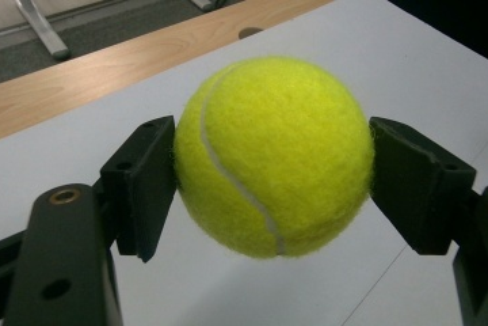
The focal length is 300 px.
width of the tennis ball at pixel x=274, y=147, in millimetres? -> 66
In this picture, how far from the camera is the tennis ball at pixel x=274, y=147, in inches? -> 3.3
